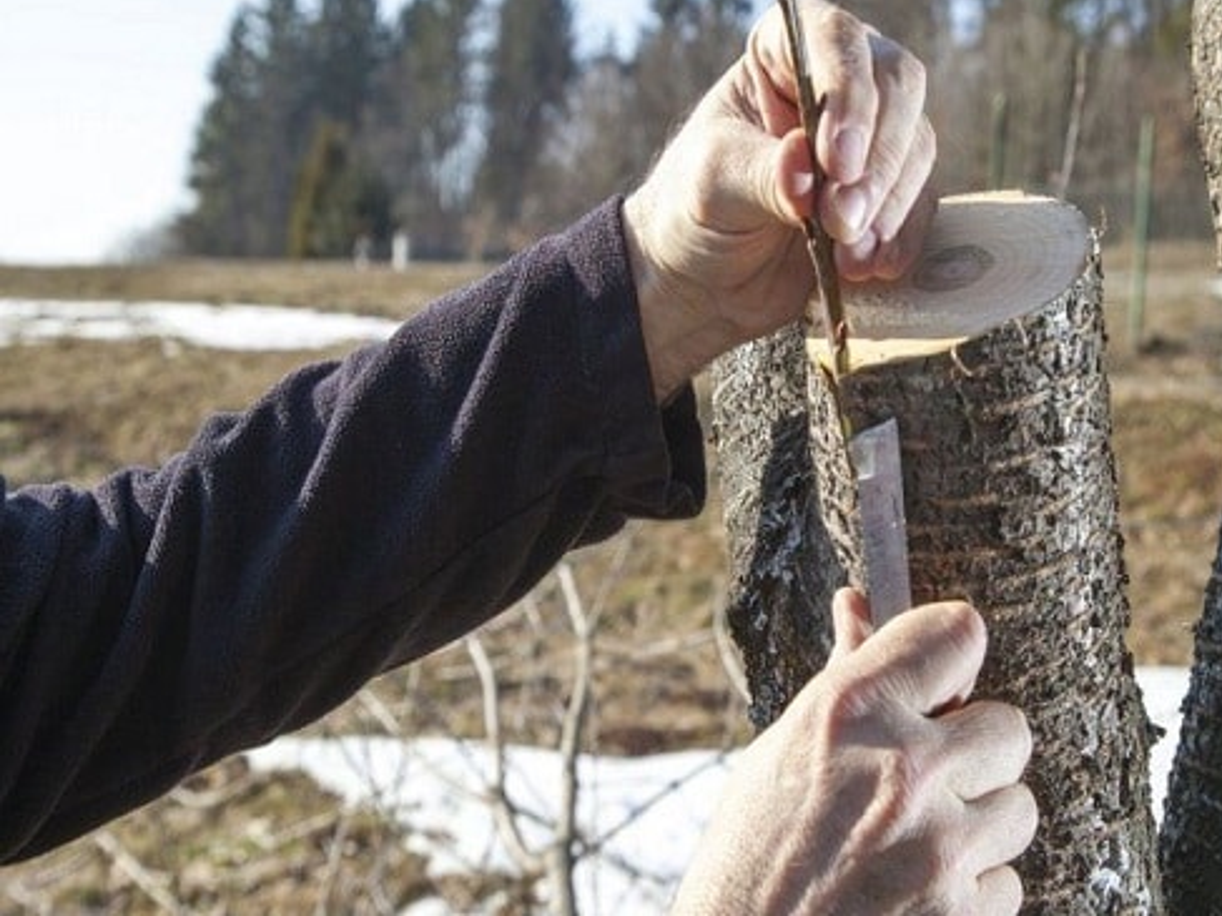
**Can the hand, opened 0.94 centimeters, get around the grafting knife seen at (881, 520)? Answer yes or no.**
No.

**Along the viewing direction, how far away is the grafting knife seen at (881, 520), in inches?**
40.9 inches.

